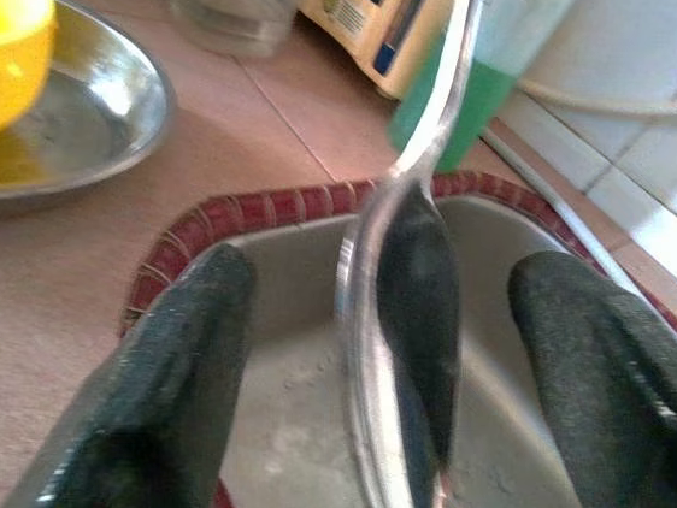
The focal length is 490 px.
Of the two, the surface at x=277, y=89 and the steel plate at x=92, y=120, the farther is the surface at x=277, y=89.
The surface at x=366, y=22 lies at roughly fourteen inches from the camera.
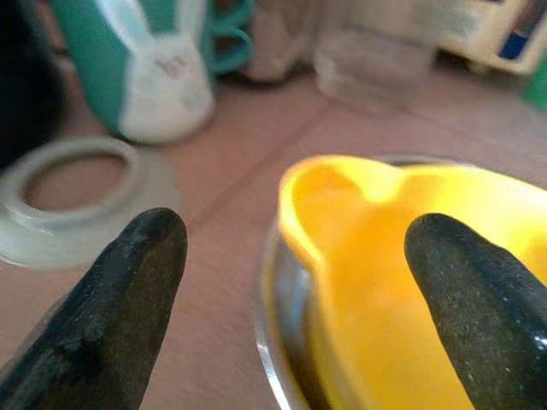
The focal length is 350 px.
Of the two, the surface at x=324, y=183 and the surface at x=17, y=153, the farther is the surface at x=17, y=153.
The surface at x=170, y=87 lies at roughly seven inches from the camera.
